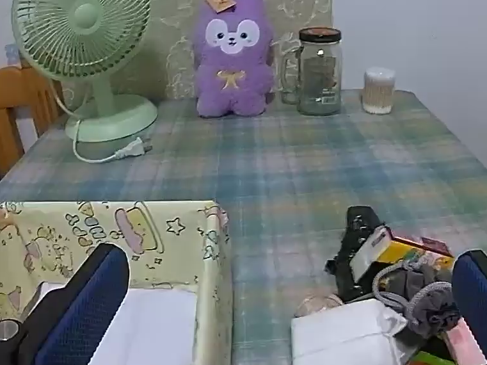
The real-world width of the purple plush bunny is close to 127 mm.
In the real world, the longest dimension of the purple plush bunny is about 183 mm.
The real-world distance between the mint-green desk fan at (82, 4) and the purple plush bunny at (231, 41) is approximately 258 mm.
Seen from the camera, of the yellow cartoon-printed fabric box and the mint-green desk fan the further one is the mint-green desk fan.
